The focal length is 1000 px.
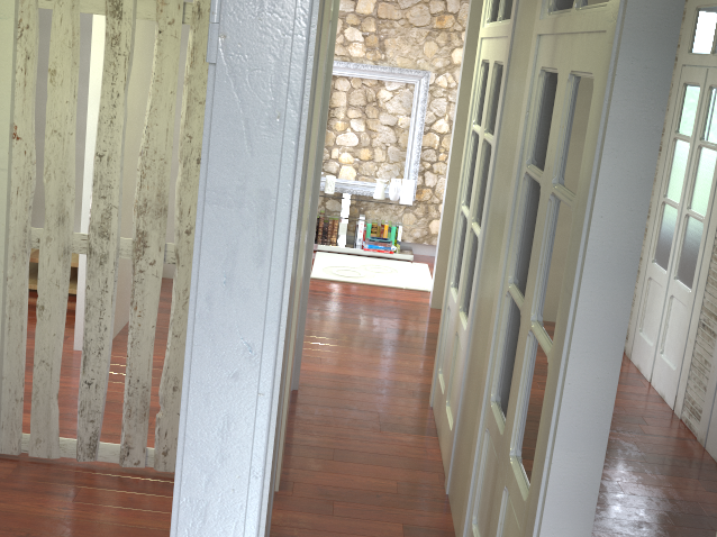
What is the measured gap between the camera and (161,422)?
4417mm

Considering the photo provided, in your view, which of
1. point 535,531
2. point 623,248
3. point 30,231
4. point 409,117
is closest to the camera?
point 623,248

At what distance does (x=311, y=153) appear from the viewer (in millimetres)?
4116

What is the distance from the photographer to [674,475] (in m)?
5.17

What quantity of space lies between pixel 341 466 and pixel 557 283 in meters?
3.61

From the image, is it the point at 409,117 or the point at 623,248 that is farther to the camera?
the point at 409,117

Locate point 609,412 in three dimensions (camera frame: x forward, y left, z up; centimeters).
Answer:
(262, -66, -38)

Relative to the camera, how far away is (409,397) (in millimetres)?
5854

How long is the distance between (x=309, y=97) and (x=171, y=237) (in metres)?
6.68

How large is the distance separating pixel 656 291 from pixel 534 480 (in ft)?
14.1

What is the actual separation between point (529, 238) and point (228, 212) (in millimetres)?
2576

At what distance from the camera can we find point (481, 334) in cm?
415

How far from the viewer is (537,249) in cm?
316

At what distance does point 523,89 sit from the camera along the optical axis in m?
3.78

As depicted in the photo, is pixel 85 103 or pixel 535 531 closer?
pixel 535 531

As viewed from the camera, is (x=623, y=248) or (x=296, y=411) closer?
(x=623, y=248)

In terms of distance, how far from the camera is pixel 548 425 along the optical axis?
2.69 metres

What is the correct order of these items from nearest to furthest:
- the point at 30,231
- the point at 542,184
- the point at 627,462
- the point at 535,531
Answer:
the point at 535,531 < the point at 542,184 < the point at 30,231 < the point at 627,462

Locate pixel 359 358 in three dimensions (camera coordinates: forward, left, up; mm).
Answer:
(6447, -3, -584)

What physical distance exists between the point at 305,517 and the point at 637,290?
3.77 metres

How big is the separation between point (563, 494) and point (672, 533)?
2.12 meters

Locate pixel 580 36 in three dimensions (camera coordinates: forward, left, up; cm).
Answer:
(288, -64, 67)

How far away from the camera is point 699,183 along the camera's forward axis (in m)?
6.16
